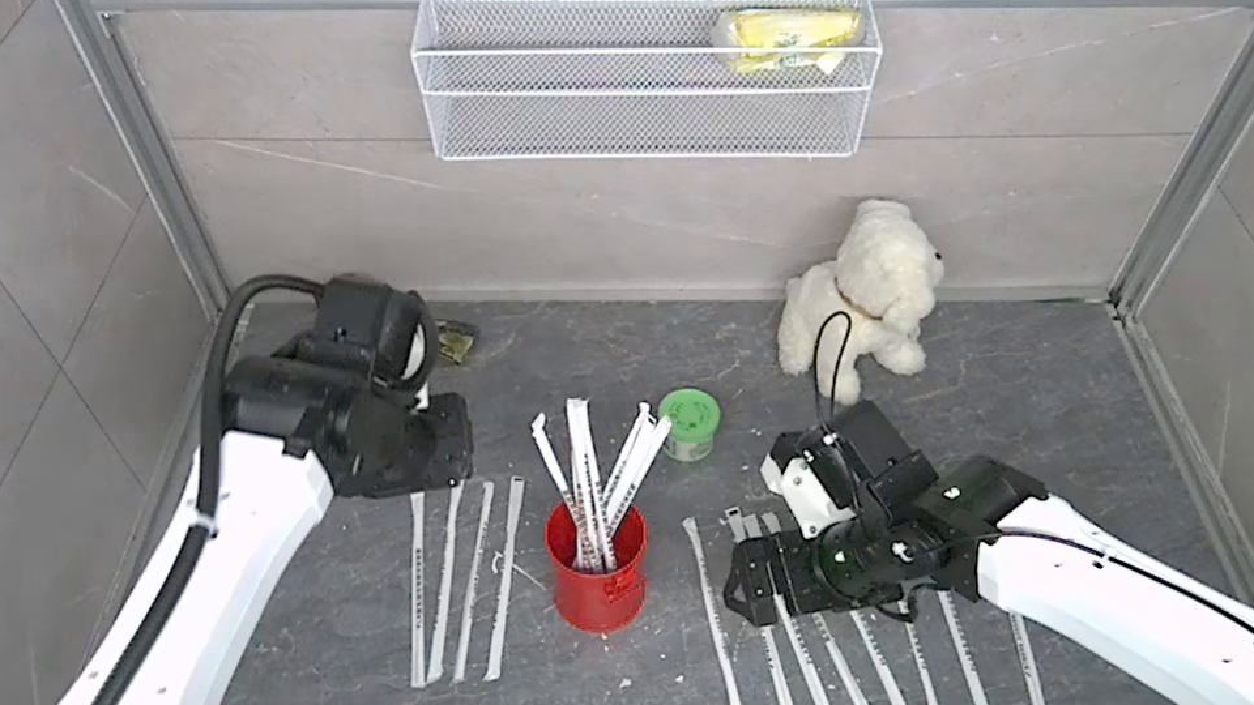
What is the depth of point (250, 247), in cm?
121.5
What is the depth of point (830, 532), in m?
0.73
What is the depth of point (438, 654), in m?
0.92
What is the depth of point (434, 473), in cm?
69.5
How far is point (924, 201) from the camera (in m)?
1.13
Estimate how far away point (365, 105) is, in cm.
105.2
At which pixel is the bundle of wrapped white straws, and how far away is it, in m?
(594, 500), 0.896 m
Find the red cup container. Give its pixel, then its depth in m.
(601, 602), 0.887 m
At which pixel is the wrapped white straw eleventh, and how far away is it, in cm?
(457, 490), 103.9 cm
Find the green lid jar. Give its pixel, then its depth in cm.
(694, 417), 105.0 cm
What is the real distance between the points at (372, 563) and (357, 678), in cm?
12.3
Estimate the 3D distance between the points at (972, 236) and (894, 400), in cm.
24.4
